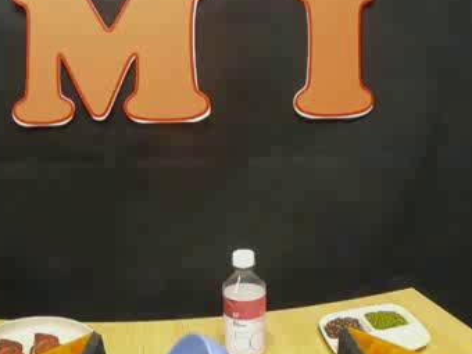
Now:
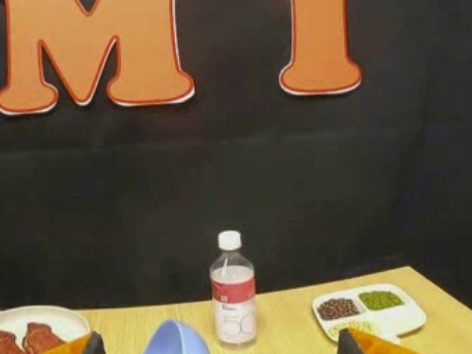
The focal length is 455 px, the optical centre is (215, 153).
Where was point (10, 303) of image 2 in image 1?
[17, 313]
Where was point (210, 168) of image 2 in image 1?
[222, 186]
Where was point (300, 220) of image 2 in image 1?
[309, 239]
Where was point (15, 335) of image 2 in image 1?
[22, 344]
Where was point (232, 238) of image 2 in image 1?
[245, 256]
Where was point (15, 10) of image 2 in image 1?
[36, 22]
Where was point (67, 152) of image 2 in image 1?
[81, 164]
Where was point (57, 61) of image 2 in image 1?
[76, 75]
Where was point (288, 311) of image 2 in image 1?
[296, 328]
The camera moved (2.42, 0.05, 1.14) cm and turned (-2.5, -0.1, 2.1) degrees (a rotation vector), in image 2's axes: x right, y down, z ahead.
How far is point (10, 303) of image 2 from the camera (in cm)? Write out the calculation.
Same point in image 1: (17, 313)
Lens distortion: too large to triangulate
Depth by eye ≈ 79.0 cm
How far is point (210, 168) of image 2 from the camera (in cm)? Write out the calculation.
Same point in image 1: (222, 186)
Lens distortion: too large to triangulate
Depth by eye ≈ 78.4 cm
